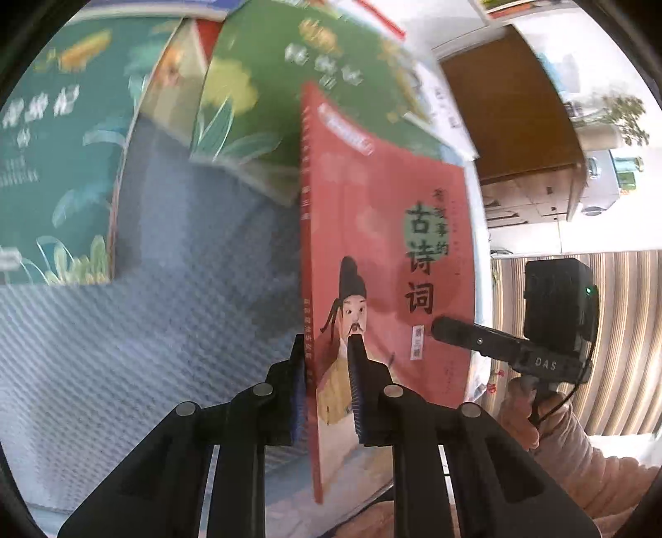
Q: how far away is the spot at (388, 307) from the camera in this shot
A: Somewhere near 16 cm.
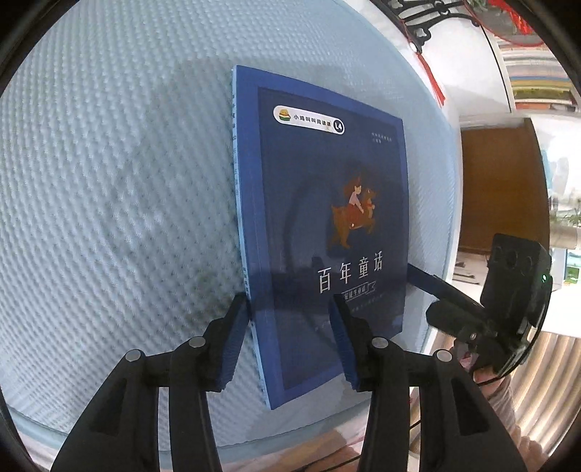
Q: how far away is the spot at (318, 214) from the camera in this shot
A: Somewhere near 13 cm.
